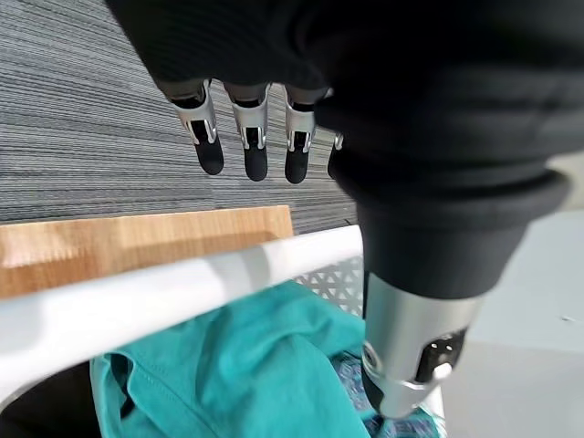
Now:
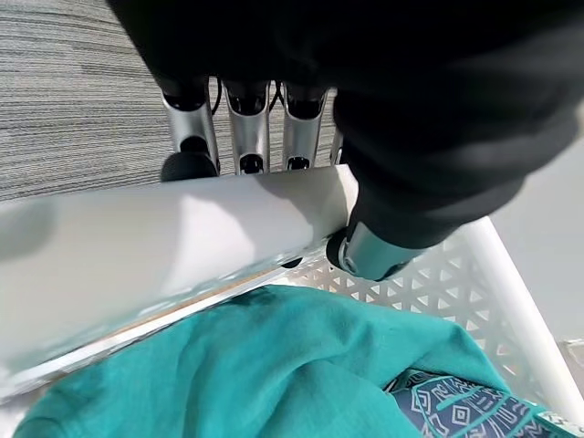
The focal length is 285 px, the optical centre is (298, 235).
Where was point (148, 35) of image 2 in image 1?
on the gripper
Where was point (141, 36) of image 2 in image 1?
on the gripper
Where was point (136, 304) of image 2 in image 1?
moved
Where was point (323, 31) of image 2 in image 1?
on the gripper
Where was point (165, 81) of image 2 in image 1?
on the gripper
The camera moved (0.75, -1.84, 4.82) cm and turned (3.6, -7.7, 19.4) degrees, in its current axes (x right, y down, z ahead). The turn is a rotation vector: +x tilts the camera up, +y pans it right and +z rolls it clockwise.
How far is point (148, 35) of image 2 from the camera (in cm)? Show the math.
Same point in image 1: it moves with the camera, so can't triangulate
Depth by eye ≈ 6.5 cm
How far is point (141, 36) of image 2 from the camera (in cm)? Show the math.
Same point in image 1: it moves with the camera, so can't triangulate
Depth by eye ≈ 6.7 cm
